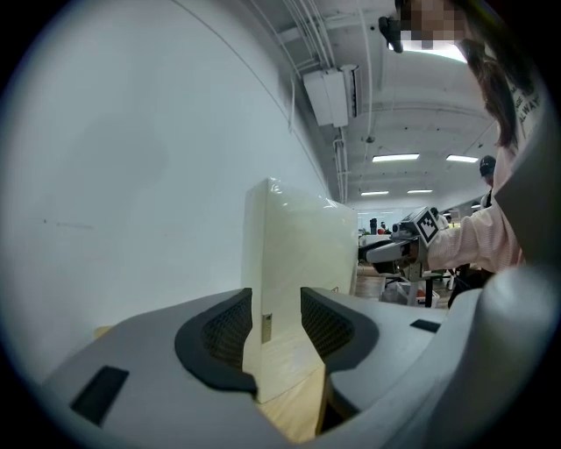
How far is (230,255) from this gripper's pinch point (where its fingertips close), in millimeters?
479

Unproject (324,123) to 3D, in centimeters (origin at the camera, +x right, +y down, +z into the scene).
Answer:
(72.9, -164.5, 179.8)

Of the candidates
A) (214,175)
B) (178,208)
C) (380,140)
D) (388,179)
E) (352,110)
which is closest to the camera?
(178,208)

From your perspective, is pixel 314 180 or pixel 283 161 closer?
pixel 283 161

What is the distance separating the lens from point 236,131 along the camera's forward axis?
0.540m

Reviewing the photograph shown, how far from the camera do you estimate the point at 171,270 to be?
30.3 cm

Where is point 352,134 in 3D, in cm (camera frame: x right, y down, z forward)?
(180.1, -221.2, 267.3)

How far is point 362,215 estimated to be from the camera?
526.8 centimetres

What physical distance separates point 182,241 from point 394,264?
560 mm

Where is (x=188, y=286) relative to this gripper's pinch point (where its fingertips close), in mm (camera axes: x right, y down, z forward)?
(-298, 144, 234)

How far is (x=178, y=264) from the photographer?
32.5cm

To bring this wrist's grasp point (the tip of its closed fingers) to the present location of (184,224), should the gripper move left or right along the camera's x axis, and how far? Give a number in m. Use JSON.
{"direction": "left", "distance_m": 0.298}

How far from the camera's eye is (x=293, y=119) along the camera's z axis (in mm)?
1174

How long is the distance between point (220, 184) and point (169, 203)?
0.699 feet

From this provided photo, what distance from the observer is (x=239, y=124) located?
0.555 metres

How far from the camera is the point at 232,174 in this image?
540 mm

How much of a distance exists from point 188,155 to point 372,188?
6.576 metres

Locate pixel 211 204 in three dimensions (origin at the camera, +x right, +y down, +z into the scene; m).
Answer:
(-0.249, -0.069, 0.448)

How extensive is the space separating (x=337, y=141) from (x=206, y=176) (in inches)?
106.64

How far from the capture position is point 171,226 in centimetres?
31.4

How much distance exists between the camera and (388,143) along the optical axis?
273.6 cm

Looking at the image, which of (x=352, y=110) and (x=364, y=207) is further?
(x=364, y=207)

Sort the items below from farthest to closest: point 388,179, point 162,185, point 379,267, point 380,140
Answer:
point 388,179
point 380,140
point 162,185
point 379,267

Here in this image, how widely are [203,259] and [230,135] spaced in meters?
0.528

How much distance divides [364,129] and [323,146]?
111.9 cm

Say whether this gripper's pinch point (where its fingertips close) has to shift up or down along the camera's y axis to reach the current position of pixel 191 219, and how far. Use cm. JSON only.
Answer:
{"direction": "up", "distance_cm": 6.6}

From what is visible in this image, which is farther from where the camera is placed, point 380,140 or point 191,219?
point 380,140
